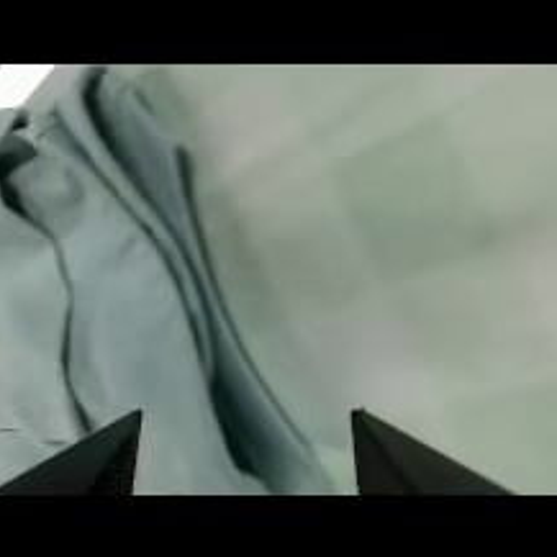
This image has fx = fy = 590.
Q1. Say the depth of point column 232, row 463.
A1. Looks like 24.3 cm.

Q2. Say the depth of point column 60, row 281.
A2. Looks like 27.6 cm.

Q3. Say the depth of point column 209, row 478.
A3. Looks like 25.0 cm.

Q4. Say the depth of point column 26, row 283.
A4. Looks like 28.6 cm.

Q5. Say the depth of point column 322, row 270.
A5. Looks like 20.1 cm.

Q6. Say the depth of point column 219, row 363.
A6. Looks like 23.4 cm.

